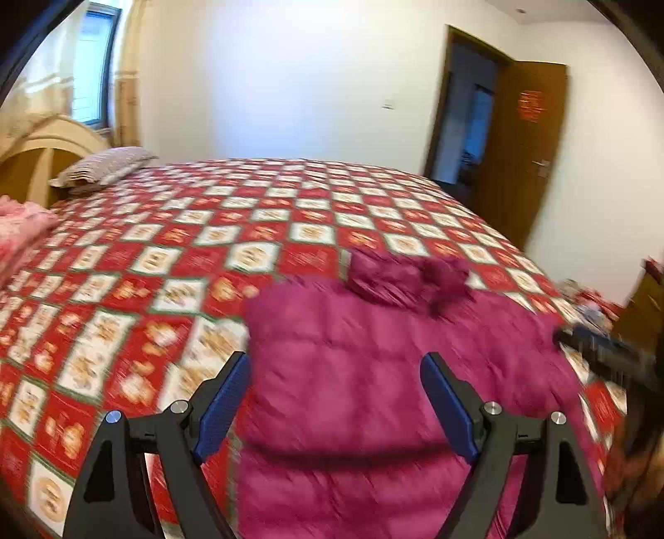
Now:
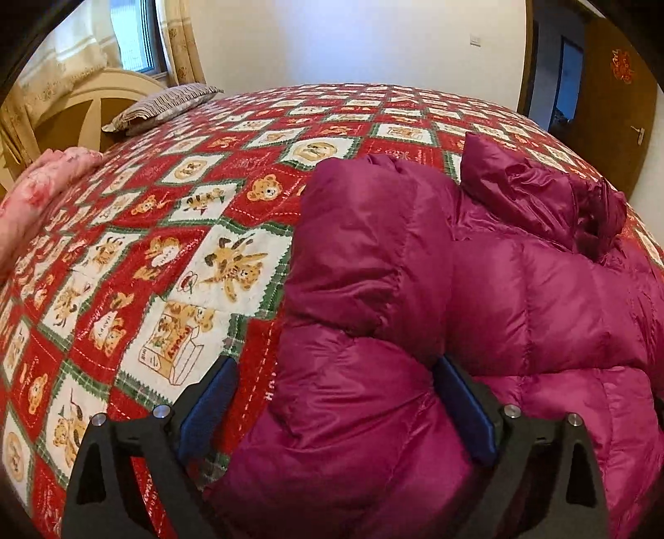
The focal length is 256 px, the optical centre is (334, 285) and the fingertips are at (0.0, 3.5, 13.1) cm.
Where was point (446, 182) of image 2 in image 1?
[333, 289]
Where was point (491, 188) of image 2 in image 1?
[362, 286]
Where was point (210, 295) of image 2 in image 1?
[212, 362]
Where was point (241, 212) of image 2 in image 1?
[213, 308]
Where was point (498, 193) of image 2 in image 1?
[367, 288]
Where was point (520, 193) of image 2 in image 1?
[381, 285]
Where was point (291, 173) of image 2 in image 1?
[239, 278]
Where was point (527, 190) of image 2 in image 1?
[386, 282]
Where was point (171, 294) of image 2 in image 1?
[184, 363]
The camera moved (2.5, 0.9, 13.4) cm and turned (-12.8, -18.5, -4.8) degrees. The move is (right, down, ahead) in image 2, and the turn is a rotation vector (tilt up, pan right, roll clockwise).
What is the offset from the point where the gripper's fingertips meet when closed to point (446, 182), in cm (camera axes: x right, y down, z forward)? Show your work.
Same point in image 1: (333, 289)
Lens distortion: too large to triangulate
Depth ≈ 15.2 cm
Right of the camera ≈ 7.6 cm
Down from the camera ≈ -7.0 cm
Offset = (right, down, depth) - fingertips = (7.6, -7.0, 15.2) - (0.0, 3.5, 13.1) = (7.6, -10.5, 2.1) cm
Between the fingers? no
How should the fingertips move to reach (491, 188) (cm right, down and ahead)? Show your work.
Same point in image 1: (362, 286)
Lens distortion: too large to triangulate
Depth ≈ 14.2 cm
Right of the camera ≈ 10.7 cm
Down from the camera ≈ -6.7 cm
Offset = (right, down, depth) - fingertips = (10.7, -6.7, 14.2) - (0.0, 3.5, 13.1) = (10.7, -10.2, 1.1) cm
Between the fingers? no
